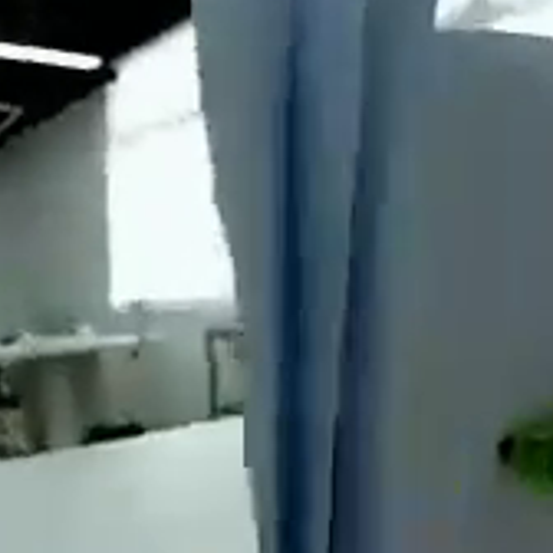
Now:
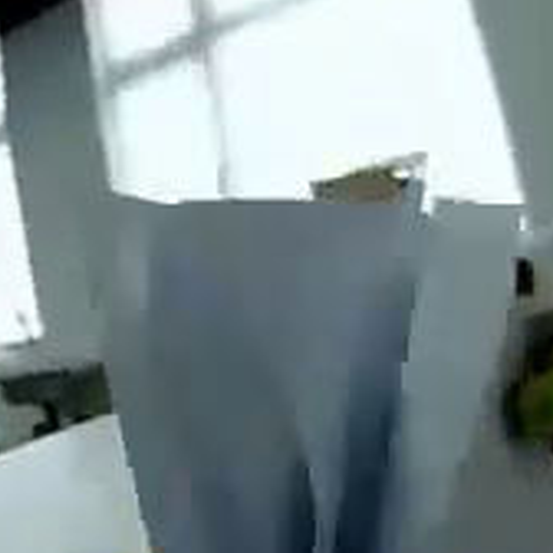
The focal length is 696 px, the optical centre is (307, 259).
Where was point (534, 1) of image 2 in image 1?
out of view
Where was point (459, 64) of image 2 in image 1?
out of view
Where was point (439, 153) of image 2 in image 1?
out of view
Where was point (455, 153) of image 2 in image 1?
out of view
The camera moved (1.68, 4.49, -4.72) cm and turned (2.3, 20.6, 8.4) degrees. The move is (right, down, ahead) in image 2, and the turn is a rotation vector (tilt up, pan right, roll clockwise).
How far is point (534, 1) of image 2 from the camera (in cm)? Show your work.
Same point in image 1: out of view, so can't triangulate
Depth: about 236.8 cm
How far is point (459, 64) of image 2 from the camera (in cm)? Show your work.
Same point in image 1: out of view, so can't triangulate
Depth: about 251.3 cm
